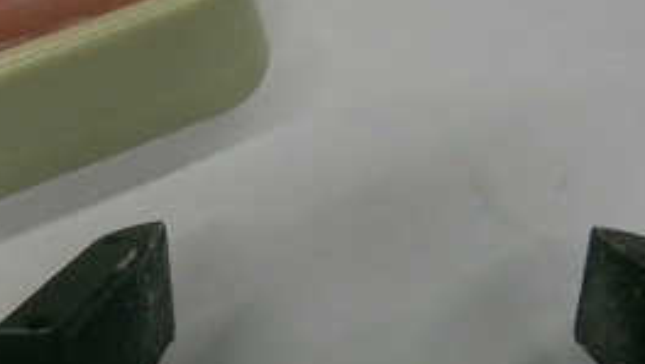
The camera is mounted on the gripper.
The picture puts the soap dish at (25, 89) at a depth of 10.8 cm.
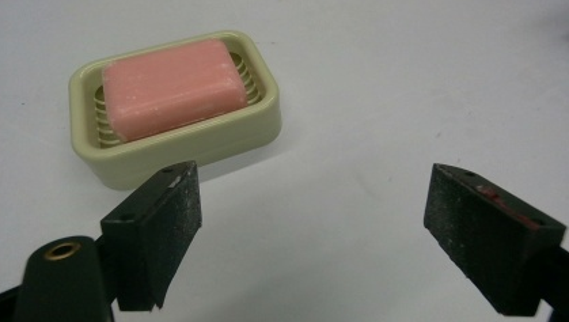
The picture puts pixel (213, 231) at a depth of 16.7 cm.
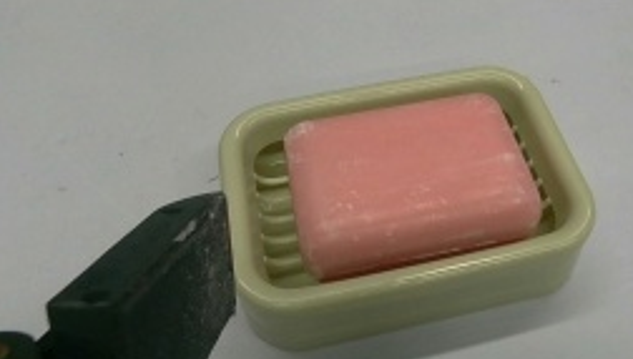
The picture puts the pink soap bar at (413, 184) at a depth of 16.7 cm.
